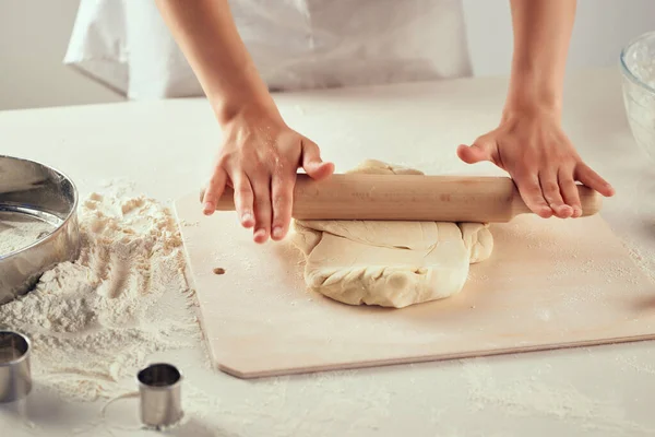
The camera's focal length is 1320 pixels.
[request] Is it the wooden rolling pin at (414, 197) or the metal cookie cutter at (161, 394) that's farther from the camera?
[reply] The wooden rolling pin
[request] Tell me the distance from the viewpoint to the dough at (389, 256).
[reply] 1.37 m
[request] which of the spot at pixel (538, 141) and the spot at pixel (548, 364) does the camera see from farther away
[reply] The spot at pixel (538, 141)
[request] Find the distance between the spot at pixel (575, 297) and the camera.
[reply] 1.36 m
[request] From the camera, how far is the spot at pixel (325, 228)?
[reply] 1.40 m
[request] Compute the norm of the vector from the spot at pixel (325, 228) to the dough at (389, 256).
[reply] 0.08 m
